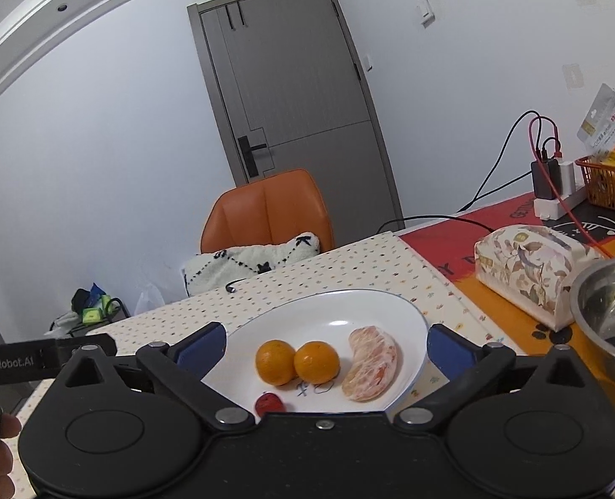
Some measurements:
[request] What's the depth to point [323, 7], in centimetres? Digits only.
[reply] 150.0
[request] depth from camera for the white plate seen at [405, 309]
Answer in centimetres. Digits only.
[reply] 27.3
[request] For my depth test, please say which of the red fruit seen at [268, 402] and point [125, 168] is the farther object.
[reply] point [125, 168]
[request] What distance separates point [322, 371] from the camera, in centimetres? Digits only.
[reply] 24.6
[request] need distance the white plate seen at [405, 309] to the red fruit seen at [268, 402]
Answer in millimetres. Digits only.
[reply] 145
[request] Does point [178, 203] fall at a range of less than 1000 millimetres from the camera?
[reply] no
